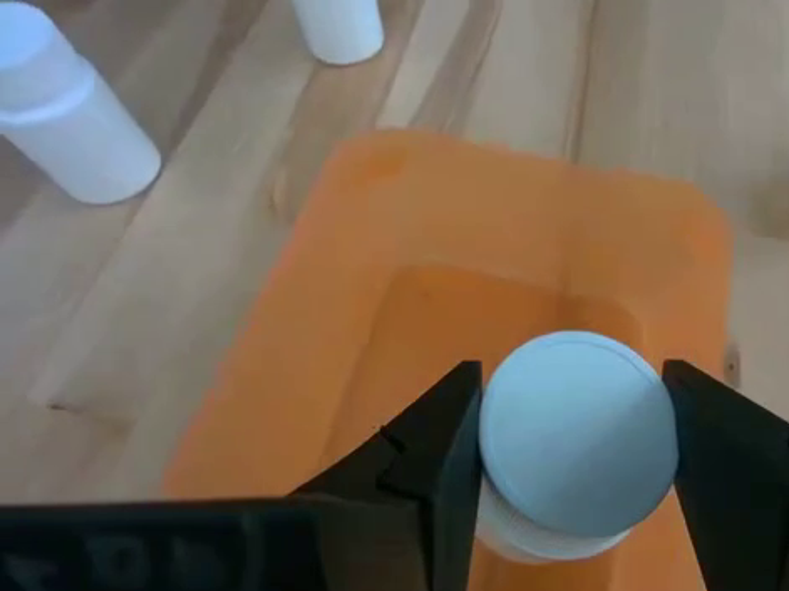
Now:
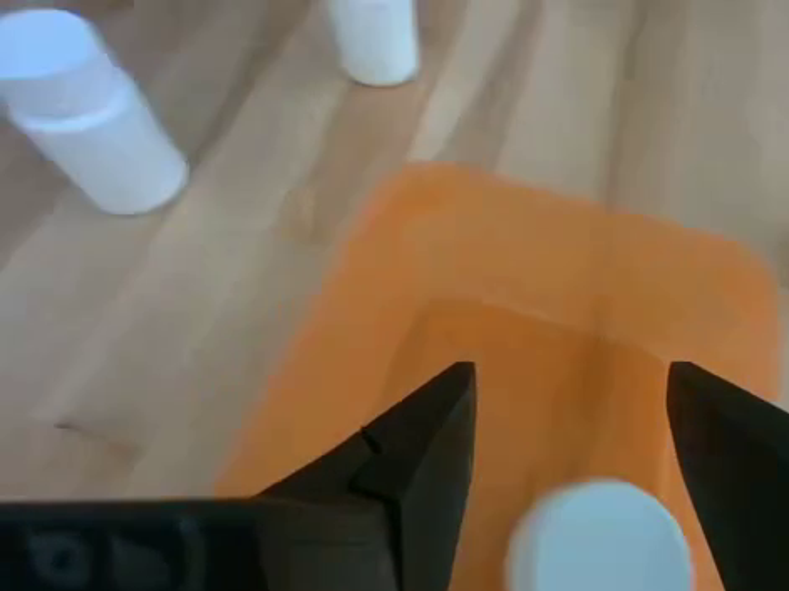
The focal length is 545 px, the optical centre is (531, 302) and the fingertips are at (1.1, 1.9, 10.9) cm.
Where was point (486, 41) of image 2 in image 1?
[450, 11]
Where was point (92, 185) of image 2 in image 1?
[65, 175]
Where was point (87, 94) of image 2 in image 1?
[50, 85]
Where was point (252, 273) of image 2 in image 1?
[228, 253]
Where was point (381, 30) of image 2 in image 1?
[343, 12]
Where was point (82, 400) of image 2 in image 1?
[72, 382]
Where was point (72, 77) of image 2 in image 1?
[31, 69]
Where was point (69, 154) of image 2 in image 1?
[38, 146]
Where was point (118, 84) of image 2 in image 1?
[80, 75]
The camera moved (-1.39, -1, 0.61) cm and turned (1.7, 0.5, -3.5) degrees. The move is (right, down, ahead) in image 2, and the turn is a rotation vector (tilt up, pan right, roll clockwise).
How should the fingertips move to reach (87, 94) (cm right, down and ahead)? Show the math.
Same point in image 1: (50, 85)
Lens distortion: small
Corrected for the turn = (50, 85) rotated by (-1.7, -0.5, 3.5) degrees = (61, 73)
Parallax in x = 61 − 87 = -26 px
Pixels from centre = 61 − 531 = -470 px
Depth = (focal length × move right − pixels from centre × move ahead) ÷ parallax = (545 × (-1.39) − (-470) × 0.61) ÷ (-26) = (-757.55 − (-286.7)) ÷ (-26) = -470.85 ÷ (-26) = 18.1 cm
Right of the camera ≈ -14.9 cm
Down from the camera ≈ -7.0 cm
Offset = (right, down, depth) − fingertips = (-14.9, -7.0, 18.1) − (1.1, 1.9, 10.9) = (-16.0, -8.9, 7.2) cm
Would the fingertips close on that exact spot? no
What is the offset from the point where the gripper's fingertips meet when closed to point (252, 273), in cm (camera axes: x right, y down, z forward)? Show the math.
Same point in image 1: (228, 253)
Lens distortion: small
Corrected for the turn = (228, 253) rotated by (-1.7, -0.5, 3.5) degrees = (226, 250)
Parallax in x = 226 − 252 = -26 px
Pixels from centre = 226 − 531 = -305 px
Depth = (focal length × move right − pixels from centre × move ahead) ÷ parallax = (545 × (-1.39) − (-305) × 0.61) ÷ (-26) = (-757.55 − (-186.05)) ÷ (-26) = -571.5 ÷ (-26) = 22.0 cm
Right of the camera = (x − centre x) × depth ÷ focal length = (252 − 531) × 22.0 ÷ 545 = -11.3 cm
Down from the camera = (y − centre y) × depth ÷ focal length = (273 − 302) × 22.0 ÷ 545 = -1.2 cm
Offset = (right, down, depth) − fingertips = (-11.3, -1.2, 22.0) − (1.1, 1.9, 10.9) = (-12.4, -3.1, 11.1) cm
Would the fingertips close on that exact spot? no
